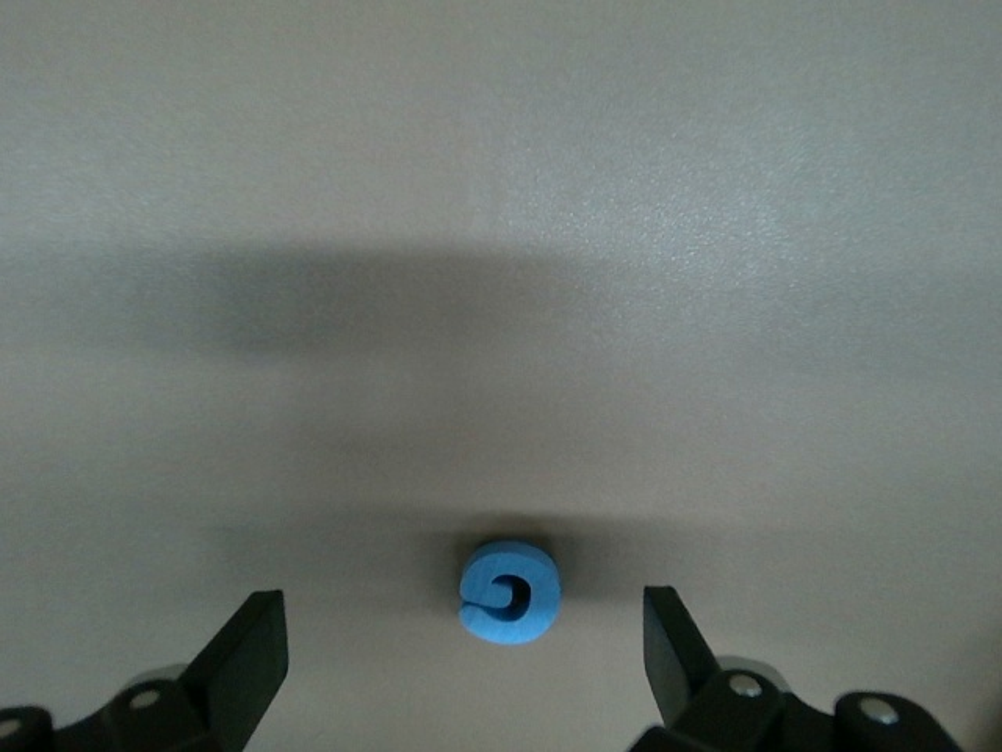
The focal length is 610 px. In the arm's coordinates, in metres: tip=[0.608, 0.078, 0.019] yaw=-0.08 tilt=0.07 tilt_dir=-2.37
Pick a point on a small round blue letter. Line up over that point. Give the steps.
Small round blue letter: pixel (512, 591)
Going straight down, the gripper lands at: (468, 577)
Offset right in the image ≈ 0.013 m
Offset up in the image ≈ -0.006 m
Image right, in the arm's axes = (cos(yaw), sin(yaw)) = (cos(-0.08), sin(-0.08)) = (0.997, -0.080)
Image up, in the arm's axes = (-sin(yaw), cos(yaw)) = (0.080, 0.997)
Move = offset right * image right + offset up * image up = 0.013 * (0.997, -0.080) + (-0.006) * (0.080, 0.997) = (0.012, -0.007) m
New position = tip + move = (0.608, 0.078) + (0.012, -0.007) = (0.620, 0.071) m
Distance to move = sqrt(0.012^2 + (-0.007)^2) = 0.014 m
Lined up to begin with (within 0.02 m)? 0.014 < 0.02, so yes
